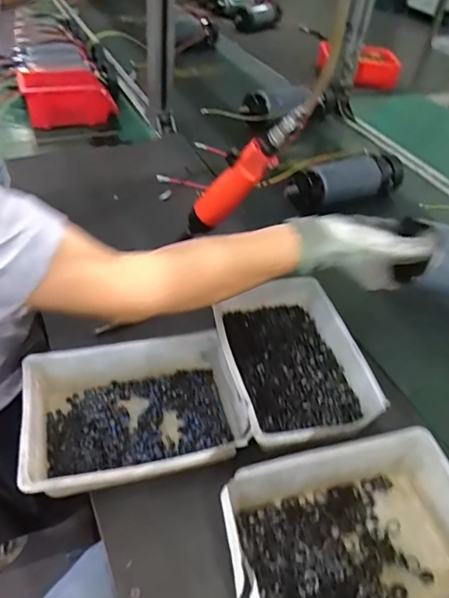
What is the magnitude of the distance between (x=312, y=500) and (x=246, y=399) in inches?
4.34

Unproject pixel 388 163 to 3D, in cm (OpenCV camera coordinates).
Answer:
(29.6, -24.6, 86.6)

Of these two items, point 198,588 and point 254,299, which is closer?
point 198,588

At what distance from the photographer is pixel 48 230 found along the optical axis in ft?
1.336

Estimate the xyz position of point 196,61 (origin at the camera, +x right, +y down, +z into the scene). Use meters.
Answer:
(-0.088, -0.741, 1.496)

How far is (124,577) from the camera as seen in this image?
0.392 m

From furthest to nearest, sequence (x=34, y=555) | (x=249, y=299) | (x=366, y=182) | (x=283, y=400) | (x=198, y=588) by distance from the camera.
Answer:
(x=34, y=555) > (x=366, y=182) > (x=249, y=299) > (x=283, y=400) > (x=198, y=588)

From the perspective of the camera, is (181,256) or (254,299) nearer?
(181,256)

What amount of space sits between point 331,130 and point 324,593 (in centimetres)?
97.7

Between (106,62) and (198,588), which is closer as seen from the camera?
(198,588)

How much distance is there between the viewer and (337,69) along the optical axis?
1114 mm

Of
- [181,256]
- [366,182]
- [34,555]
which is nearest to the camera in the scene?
[181,256]

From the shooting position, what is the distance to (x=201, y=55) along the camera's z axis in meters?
1.484

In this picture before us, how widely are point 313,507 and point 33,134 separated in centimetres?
89.2

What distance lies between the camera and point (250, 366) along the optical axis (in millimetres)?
544

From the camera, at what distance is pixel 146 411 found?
1.647 ft

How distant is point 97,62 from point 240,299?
797 millimetres

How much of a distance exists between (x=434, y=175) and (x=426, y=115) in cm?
29.0

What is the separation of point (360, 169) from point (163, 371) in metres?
0.530

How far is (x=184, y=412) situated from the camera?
19.88 inches

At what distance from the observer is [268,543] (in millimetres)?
412

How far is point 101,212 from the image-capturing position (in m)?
0.797

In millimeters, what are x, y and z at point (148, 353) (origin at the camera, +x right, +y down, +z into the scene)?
(-82, 58, 515)
